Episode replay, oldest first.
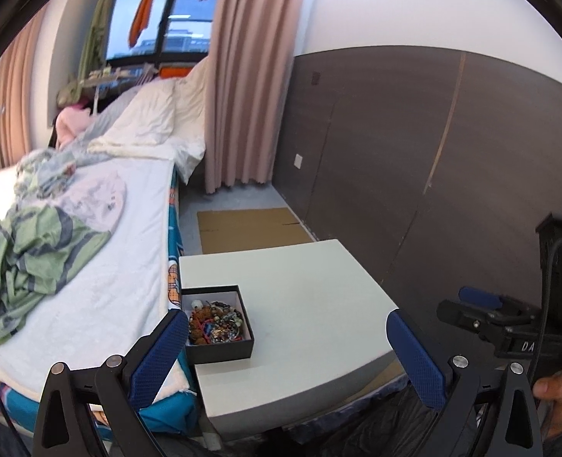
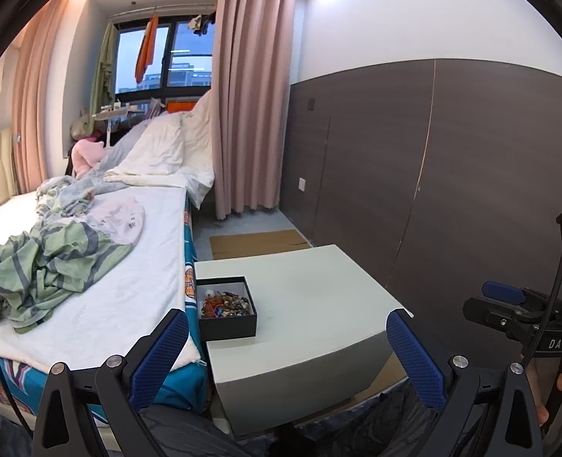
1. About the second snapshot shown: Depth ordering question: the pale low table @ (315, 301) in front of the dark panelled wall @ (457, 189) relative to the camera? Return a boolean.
True
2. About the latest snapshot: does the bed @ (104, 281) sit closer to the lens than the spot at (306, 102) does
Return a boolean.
True
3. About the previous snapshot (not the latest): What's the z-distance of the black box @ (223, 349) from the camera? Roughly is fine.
Close to 303 mm.
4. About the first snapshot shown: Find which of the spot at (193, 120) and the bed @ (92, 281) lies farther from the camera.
My answer is the spot at (193, 120).
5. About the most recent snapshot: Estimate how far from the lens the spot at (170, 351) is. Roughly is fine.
It's roughly 90 mm from the lens.
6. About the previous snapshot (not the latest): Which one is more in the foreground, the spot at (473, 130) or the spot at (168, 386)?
The spot at (168, 386), it seems.
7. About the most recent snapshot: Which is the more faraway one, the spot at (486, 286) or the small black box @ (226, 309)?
I'd go with the small black box @ (226, 309).
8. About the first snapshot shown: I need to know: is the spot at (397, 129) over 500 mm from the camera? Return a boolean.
True
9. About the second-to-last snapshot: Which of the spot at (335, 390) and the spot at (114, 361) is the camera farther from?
The spot at (335, 390) is further.
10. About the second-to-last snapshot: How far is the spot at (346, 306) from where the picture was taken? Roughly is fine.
Close to 472 mm.
